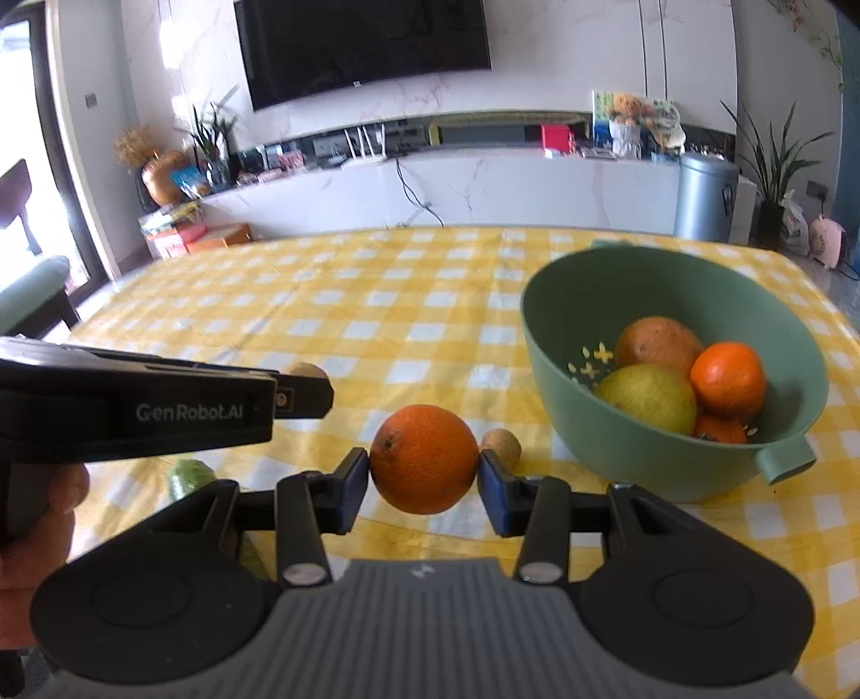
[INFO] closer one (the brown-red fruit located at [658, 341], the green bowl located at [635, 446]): green bowl
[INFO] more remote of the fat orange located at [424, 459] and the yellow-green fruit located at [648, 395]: yellow-green fruit
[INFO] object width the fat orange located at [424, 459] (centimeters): 3.7
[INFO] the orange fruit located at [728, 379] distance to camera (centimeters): 16.7
